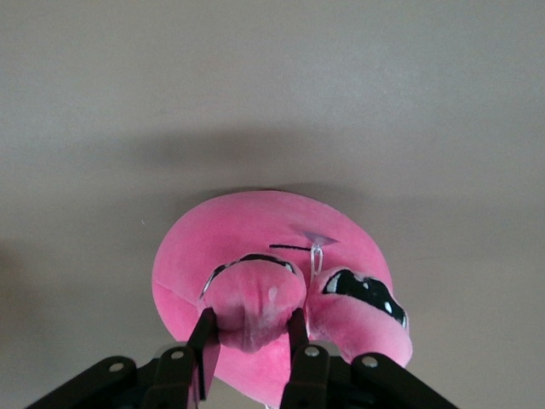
In this image, the depth of the point at (61, 118) is roughly 0.30 meters.
In camera coordinates, the point at (309, 266) has a depth of 0.22 meters.
In this image, the depth of the point at (314, 175) is roughly 0.30 meters.
The point at (157, 376) lies at a distance from the point at (314, 175) of about 0.22 meters.
From the viewpoint of this photo, the point at (157, 376) is 0.10 meters away.
Measured in 3D, the distance from the point at (481, 354) to the point at (32, 56) is 0.52 meters.
The distance from the camera to the point at (32, 56) is 0.28 meters.
The z-distance from the camera to the point at (505, 294) is 0.32 meters.
